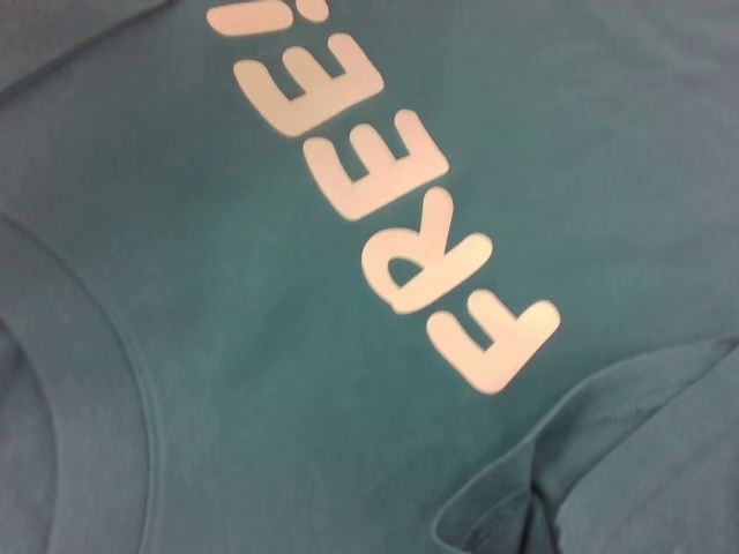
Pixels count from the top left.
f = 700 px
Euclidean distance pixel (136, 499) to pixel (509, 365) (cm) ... 12.7
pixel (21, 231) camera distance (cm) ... 21.1
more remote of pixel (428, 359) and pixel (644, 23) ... pixel (644, 23)
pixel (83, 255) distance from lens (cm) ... 21.4
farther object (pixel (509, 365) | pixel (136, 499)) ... pixel (509, 365)
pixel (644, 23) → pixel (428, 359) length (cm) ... 22.1
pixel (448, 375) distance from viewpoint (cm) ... 23.6
